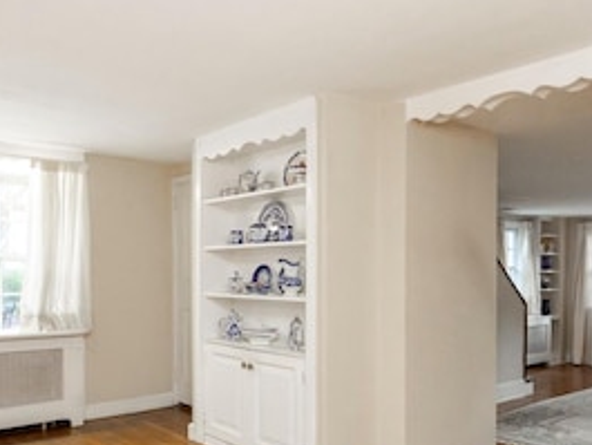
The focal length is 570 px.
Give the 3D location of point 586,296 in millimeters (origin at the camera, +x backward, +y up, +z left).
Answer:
(-9601, -1216, -4393)

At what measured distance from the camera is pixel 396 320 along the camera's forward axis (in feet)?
11.9

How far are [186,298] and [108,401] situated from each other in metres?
1.20

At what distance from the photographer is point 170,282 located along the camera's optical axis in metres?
5.31

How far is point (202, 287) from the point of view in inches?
168

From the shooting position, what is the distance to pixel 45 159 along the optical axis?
4.41m

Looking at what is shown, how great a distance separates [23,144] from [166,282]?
1.81 metres

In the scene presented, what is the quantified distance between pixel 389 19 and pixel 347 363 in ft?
6.45

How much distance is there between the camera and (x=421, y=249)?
145 inches

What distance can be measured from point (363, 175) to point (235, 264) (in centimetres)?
139

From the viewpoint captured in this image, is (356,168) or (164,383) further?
(164,383)

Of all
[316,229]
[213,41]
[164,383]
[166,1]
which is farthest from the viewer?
[164,383]

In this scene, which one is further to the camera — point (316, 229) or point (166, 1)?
point (316, 229)

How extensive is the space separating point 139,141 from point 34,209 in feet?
3.34

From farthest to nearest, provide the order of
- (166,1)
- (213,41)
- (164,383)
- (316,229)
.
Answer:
(164,383)
(316,229)
(213,41)
(166,1)

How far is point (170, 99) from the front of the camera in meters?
3.40

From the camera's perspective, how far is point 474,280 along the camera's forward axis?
13.2 feet

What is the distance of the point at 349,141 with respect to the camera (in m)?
3.60

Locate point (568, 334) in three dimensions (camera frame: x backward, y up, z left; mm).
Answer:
(-9607, -1825, -4170)

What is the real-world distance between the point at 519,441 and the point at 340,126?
3.21 m

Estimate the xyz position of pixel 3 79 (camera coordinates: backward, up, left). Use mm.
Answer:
(-2915, 767, 1592)

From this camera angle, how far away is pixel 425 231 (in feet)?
12.2

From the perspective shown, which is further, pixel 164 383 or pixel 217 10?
pixel 164 383
